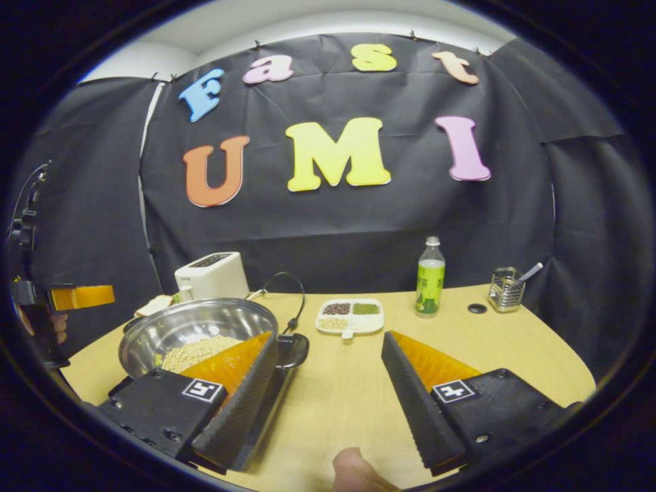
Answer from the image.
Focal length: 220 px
Of the pair the spot at (446, 166) and the desk @ (354, 383), the one farther out is the spot at (446, 166).
Looking through the camera, the spot at (421, 272) is about 0.46 metres away.
Looking at the spot at (456, 166) and the spot at (405, 393), what sits nearer the lens is the spot at (405, 393).
The distance from the camera to the spot at (353, 283) is 0.76 metres.
